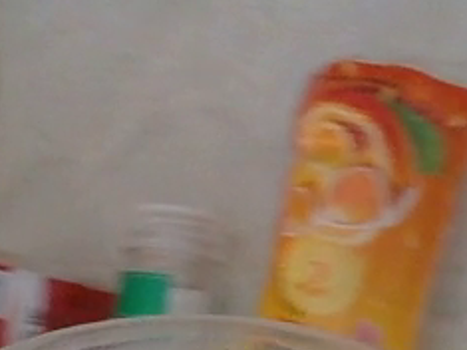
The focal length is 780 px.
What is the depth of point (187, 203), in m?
0.353
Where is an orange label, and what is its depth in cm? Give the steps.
Location: (386, 134)
Edges: (289, 178), (448, 224)
Size in the image = √((448 − 289)² + (224 − 178)²) = 166 px
Real size ≈ 5.5 cm
Distance from the camera = focal length × real size / size in the image = 780 × 5.5 / 166 = 25.8 cm
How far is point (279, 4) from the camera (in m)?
0.356
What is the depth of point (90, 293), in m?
0.320
